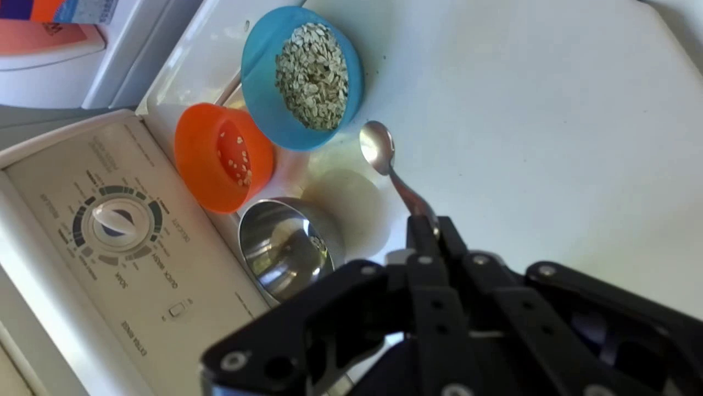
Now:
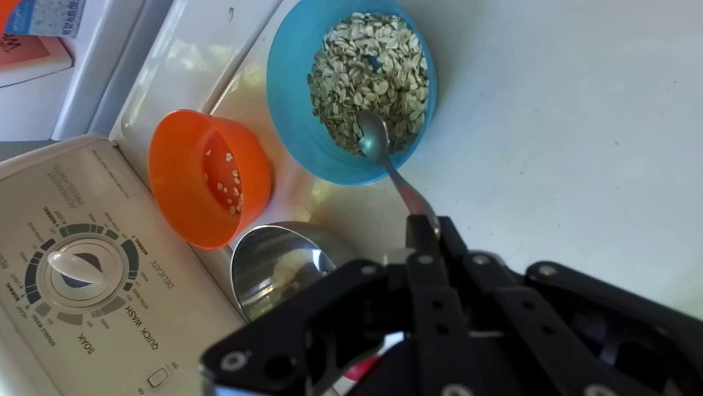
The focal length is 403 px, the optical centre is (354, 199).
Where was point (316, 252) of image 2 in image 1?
[306, 221]
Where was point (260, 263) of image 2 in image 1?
[261, 227]
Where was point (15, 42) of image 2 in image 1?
[58, 26]
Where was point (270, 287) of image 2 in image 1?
[269, 245]
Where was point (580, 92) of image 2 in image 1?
[501, 121]
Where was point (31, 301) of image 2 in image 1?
[77, 245]
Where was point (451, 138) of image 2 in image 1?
[411, 143]
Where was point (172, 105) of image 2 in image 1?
[193, 89]
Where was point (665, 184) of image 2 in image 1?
[552, 191]
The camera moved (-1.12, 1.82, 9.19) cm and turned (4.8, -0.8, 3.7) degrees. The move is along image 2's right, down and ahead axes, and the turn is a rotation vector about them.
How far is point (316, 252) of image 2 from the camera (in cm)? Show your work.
In image 1: (306, 221)
Lens distortion: small
Corrected for the turn = (306, 221) rotated by (-4.8, 0.8, -3.7) degrees = (314, 258)
Disparity in y = 258 - 252 = 6 px, too small to triangulate
Depth by eye ≈ 33.5 cm
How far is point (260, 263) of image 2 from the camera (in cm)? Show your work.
In image 1: (261, 227)
Lens distortion: small
Corrected for the turn = (261, 227) rotated by (-4.8, 0.8, -3.7) degrees = (269, 267)
Disparity in x = 269 - 260 = 9 px, too small to triangulate
Depth by eye ≈ 33.0 cm
